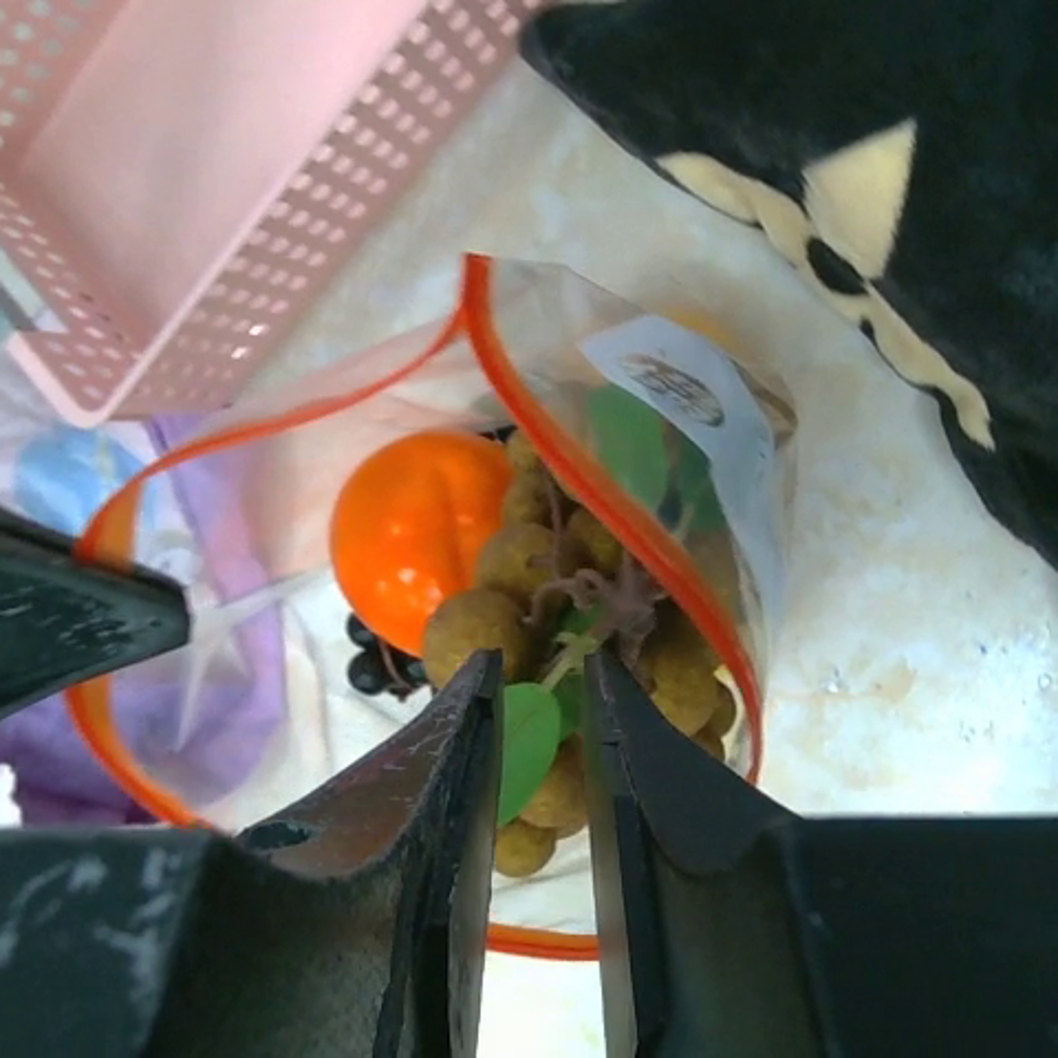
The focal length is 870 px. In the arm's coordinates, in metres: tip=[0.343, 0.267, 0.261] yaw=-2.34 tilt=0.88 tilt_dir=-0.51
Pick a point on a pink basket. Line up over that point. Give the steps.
Pink basket: pixel (177, 164)
Going straight down, the gripper lands at: (711, 565)
Error right in the image: about -0.278 m
Error up in the image: about 0.204 m
Image right, in the arm's axes = (cos(yaw), sin(yaw)) = (cos(-2.34), sin(-2.34)) = (-0.696, -0.718)
Image up, in the arm's axes = (-sin(yaw), cos(yaw)) = (0.718, -0.696)
Move = error right * image right + error up * image up = -0.278 * (-0.696, -0.718) + 0.204 * (0.718, -0.696) = (0.340, 0.058) m
Target = tip + move = (0.343, 0.267) + (0.340, 0.058) = (0.683, 0.325) m
Length of the move = sqrt(0.340^2 + 0.058^2) = 0.345 m
Lined up before moving (within 0.02 m)? 0.345 >= 0.02, so no
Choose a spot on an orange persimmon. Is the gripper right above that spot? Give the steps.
Orange persimmon: pixel (417, 512)
Going straight down, the gripper lands at: (711, 565)
Error right in the image: about -0.082 m
Error up in the image: about 0.023 m
Image right, in the arm's axes = (cos(yaw), sin(yaw)) = (cos(-2.34), sin(-2.34)) = (-0.696, -0.718)
Image up, in the arm's axes = (-sin(yaw), cos(yaw)) = (0.718, -0.696)
Move = error right * image right + error up * image up = -0.082 * (-0.696, -0.718) + 0.023 * (0.718, -0.696) = (0.074, 0.043) m
Target = tip + move = (0.343, 0.267) + (0.074, 0.043) = (0.417, 0.310) m
Length of the move = sqrt(0.074^2 + 0.043^2) = 0.086 m
Lined up (within 0.02 m)? 0.086 >= 0.02, so no
